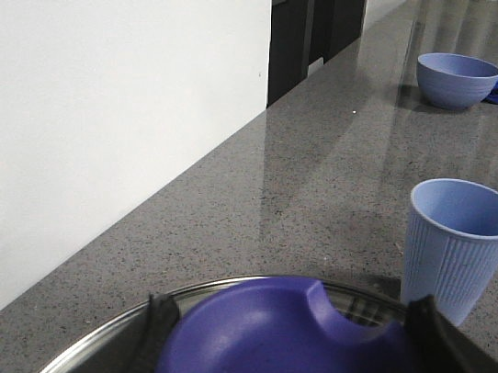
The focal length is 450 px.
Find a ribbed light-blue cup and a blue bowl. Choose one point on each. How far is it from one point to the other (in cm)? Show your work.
Ribbed light-blue cup: at (460, 243), depth ≈ 31.0 cm
Blue bowl: at (457, 80), depth ≈ 75.2 cm
Gap in the image plane ≈ 27.6 cm
Depth gap = 75.2 - 31.0 = 44.2 cm
Total distance = √(gap in the image plane² + depth gap²) = √(27.6² + 44.2²) = 52.1 cm
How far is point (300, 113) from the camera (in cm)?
73.2
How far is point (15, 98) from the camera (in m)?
0.31
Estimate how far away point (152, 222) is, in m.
0.45
